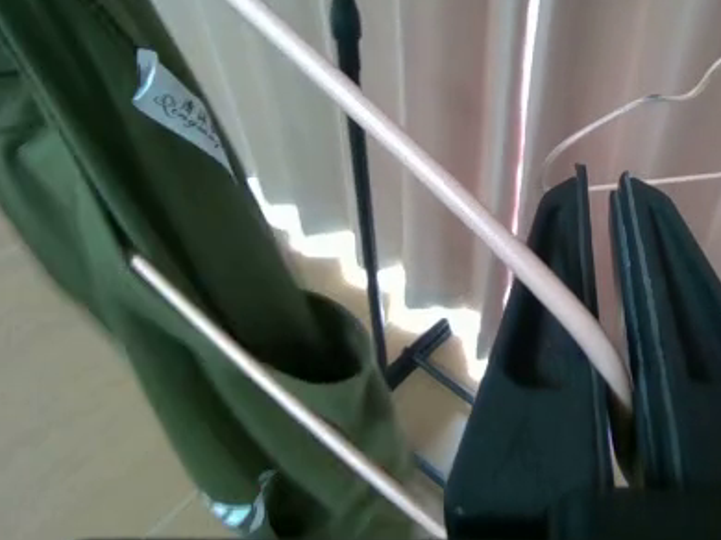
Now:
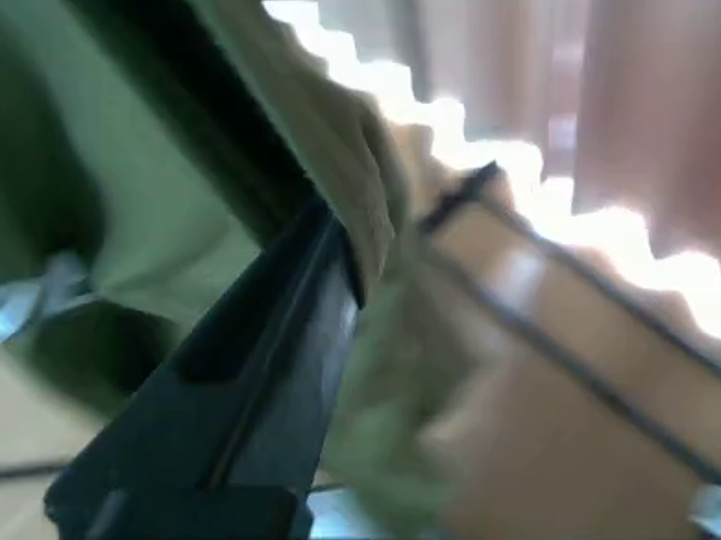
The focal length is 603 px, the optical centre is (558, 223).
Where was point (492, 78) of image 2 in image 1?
[439, 255]
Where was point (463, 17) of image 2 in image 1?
[413, 205]
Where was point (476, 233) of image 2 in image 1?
[419, 400]
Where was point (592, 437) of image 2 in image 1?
out of view
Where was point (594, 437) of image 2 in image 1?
out of view
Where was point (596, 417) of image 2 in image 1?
out of view
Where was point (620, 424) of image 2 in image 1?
out of view
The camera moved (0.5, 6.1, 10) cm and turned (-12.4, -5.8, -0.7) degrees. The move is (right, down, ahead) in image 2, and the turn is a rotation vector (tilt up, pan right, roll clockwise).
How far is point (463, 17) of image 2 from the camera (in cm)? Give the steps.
Match in image 1: (413, 205)
Lens distortion: small
Without the rotation = (413, 205) rotated by (12.4, 5.8, 0.7) degrees = (474, 72)
Shift in y = 72 − 17 = 55 px
Pixels from centre = 72 − 223 = -151 px
Depth = (focal length × move down − pixels from centre × move ahead) / shift = (603 × 6.1 − (-151) × 10) / 55 = (3678.3 − (-1510)) / 55 = 5188.3 / 55 = 94.3 cm
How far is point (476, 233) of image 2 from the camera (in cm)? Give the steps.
Match in image 1: (419, 400)
Lens distortion: small
Without the rotation = (419, 400) rotated by (12.4, 5.8, 0.7) degrees = (485, 262)
Shift in y = 262 − 233 = 29 px
Pixels from centre = 262 − 223 = 39 px
Depth = (focal length × move down − pixels from centre × move ahead) / shift = (603 × 6.1 − 39 × 10) / 29 = (3678.3 − 390) / 29 = 3288.3 / 29 = 113.4 cm
